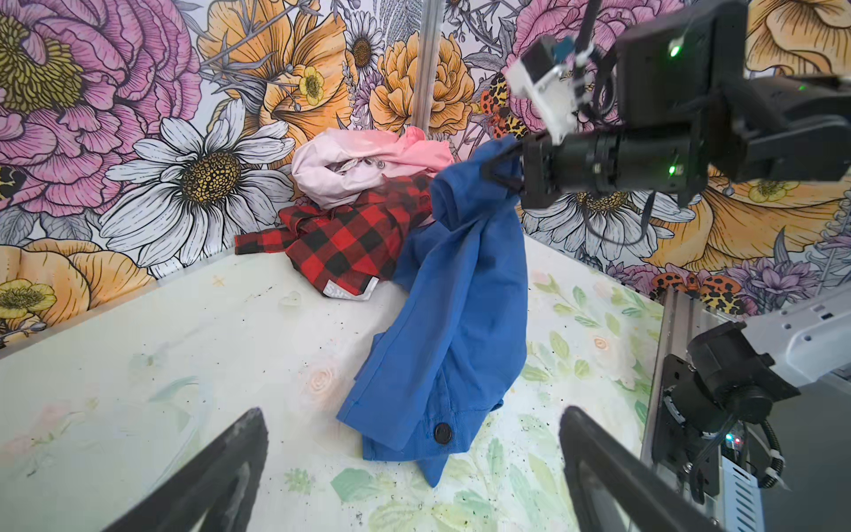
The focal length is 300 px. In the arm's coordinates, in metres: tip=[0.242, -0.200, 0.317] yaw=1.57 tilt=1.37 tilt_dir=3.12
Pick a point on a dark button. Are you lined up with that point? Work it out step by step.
Dark button: pixel (443, 432)
Spot straight below the gripper: below the picture
Error right in the picture ≈ 0.061 m
Error up in the picture ≈ 0.108 m
Picture right, in the arm's axes = (cos(yaw), sin(yaw)) = (cos(1.57), sin(1.57)) = (0.001, 1.000)
Picture up, in the arm's axes = (-sin(yaw), cos(yaw)) = (-1.000, 0.001)
Move = error right × picture right + error up × picture up = 0.061 × (0.001, 1.000) + 0.108 × (-1.000, 0.001) = (-0.108, 0.061) m
Goal = tip + move = (0.242, -0.200) + (-0.108, 0.061) = (0.134, -0.139) m
Length of the move = √((-0.108)² + 0.061²) = 0.124 m
Lined up (within 0.02 m)? 0.124 ≥ 0.02, so no
